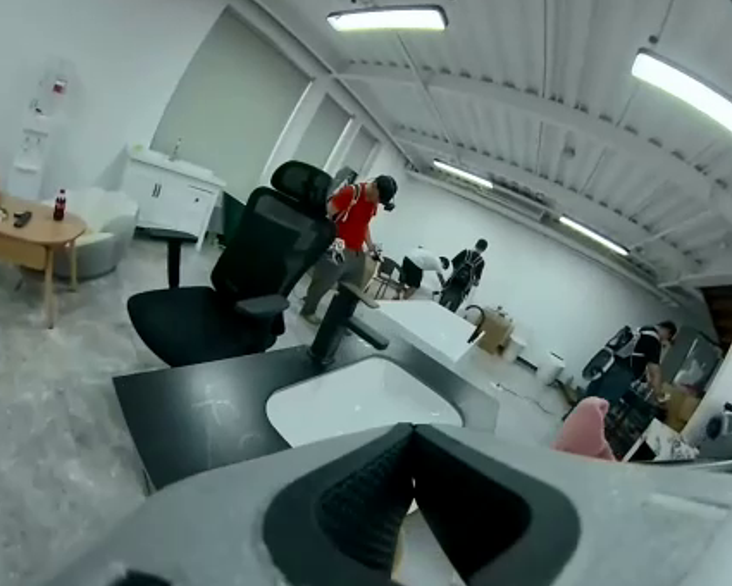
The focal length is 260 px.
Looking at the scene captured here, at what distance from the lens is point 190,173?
222.6 cm

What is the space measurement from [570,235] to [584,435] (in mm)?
5093

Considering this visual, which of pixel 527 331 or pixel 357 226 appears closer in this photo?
pixel 357 226

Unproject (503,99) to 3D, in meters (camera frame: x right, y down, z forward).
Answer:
(1.232, -1.864, 1.898)

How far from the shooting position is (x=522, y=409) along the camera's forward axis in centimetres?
253.4

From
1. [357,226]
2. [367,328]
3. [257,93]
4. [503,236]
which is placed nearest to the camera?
[367,328]

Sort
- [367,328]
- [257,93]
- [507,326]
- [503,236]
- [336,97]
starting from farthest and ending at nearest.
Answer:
[503,236], [507,326], [336,97], [257,93], [367,328]

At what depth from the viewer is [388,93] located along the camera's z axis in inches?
127.30

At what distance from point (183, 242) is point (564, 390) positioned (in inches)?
203.92

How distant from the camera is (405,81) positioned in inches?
96.52

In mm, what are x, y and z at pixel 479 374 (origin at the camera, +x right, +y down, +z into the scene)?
(1403, 1041, 2966)

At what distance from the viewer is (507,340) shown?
4.032 m

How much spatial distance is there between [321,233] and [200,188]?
2.064 metres

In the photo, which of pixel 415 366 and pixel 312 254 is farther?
pixel 312 254

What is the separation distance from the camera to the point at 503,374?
3284 mm

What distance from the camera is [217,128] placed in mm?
2558

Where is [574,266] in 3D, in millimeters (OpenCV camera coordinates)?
(3642, -488, 3680)

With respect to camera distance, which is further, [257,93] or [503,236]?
[503,236]

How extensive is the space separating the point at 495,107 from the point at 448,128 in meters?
1.140

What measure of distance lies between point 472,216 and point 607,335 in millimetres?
3344

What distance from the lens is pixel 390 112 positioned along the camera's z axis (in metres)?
3.843

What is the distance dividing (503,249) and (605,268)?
191.4 centimetres

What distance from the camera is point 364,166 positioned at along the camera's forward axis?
15.301 feet
